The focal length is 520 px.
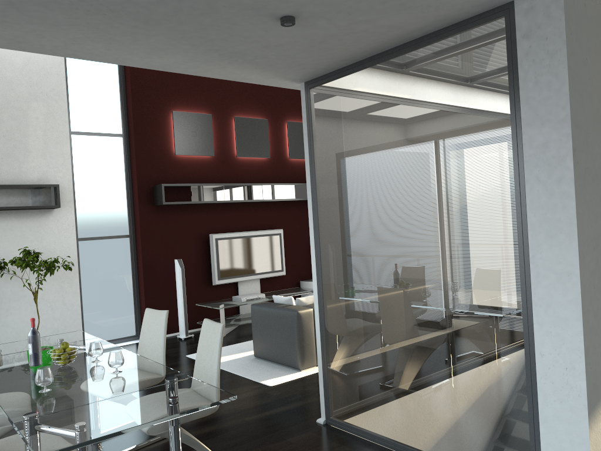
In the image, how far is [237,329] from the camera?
809 cm

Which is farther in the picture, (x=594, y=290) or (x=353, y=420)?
(x=353, y=420)

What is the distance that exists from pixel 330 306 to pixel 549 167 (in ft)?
6.39

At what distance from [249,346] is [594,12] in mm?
5408

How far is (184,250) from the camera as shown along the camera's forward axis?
8.08m

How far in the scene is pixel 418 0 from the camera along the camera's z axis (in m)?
2.66

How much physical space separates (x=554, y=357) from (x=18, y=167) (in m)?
6.50

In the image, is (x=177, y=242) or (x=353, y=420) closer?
(x=353, y=420)

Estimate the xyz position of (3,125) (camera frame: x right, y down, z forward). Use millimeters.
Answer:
(-3755, -1267, 6588)

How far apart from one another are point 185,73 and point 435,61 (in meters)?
1.70

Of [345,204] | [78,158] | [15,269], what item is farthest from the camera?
[78,158]

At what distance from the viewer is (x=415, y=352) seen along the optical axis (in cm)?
338

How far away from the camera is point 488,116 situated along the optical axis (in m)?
2.89

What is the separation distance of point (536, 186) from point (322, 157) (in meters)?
1.70

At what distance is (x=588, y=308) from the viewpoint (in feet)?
8.55

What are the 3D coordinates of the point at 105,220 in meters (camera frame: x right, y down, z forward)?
(-2.83, -0.07, 7.56)

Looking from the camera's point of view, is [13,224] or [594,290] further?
[13,224]

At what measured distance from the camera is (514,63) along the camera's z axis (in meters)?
2.76

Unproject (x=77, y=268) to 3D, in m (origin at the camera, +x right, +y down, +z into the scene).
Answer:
(-3.03, 0.58, 7.09)

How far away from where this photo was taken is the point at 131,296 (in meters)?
7.76

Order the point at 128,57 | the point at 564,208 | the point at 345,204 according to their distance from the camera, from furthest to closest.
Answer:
the point at 345,204 → the point at 128,57 → the point at 564,208

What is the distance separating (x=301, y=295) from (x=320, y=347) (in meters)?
5.29

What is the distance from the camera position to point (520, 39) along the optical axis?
8.93 ft
